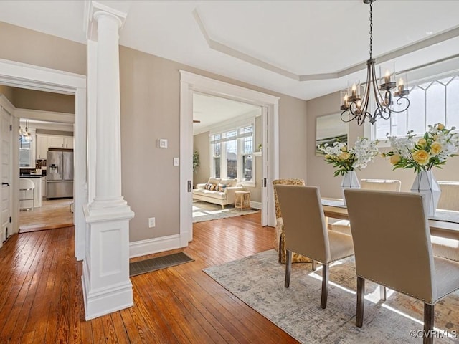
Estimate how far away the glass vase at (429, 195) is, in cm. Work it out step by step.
Edges: (421, 171), (431, 216)
True size ≈ 35.4 cm
Size in pixels = √((431 − 421)² + (216 − 171)²) = 46 px
Focal length ≈ 230 px
Distance = focal length × true size ÷ size in pixels = 230 × 35.4 ÷ 46 = 177.0 cm
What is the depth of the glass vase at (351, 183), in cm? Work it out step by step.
Edges: (354, 170), (345, 205)
True size ≈ 36.4 cm
Size in pixels = √((354 − 345)² + (205 − 170)²) = 36 px
Distance = focal length × true size ÷ size in pixels = 230 × 36.4 ÷ 36 = 232.6 cm
